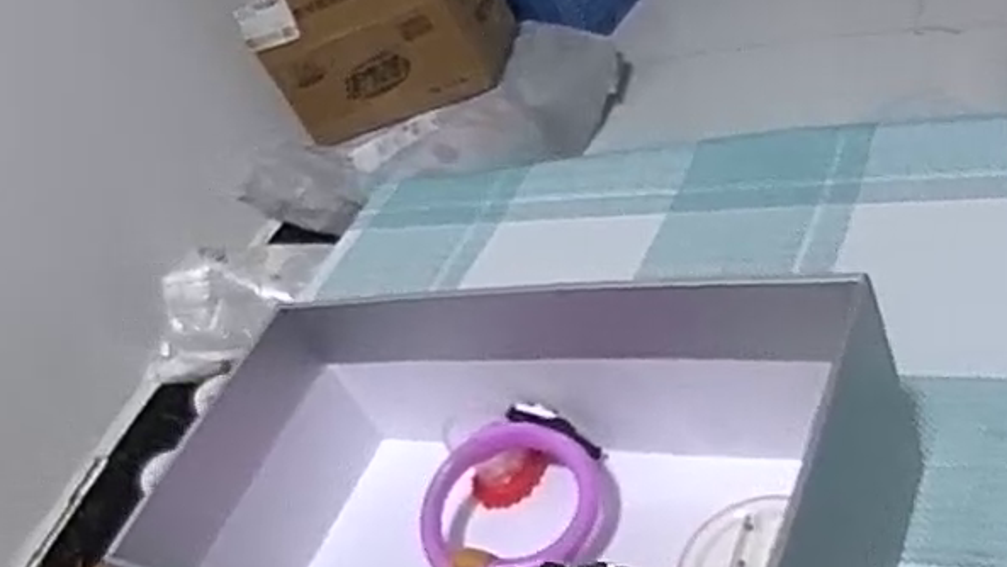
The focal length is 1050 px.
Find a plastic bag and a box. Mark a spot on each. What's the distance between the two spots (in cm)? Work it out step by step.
Plastic bag: pixel (559, 84), depth ~ 121.6 cm
Box: pixel (381, 22), depth ~ 113.4 cm
Offset across the image ~ 21.2 cm
Depth offset = 121.6 - 113.4 = 8.2 cm
Total distance = sqrt(offset across the image**2 + depth offset**2) = sqrt(21.2**2 + 8.2**2) = 22.7 cm
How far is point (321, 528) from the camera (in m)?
0.323
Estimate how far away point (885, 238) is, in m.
0.309
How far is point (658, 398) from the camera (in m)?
0.268
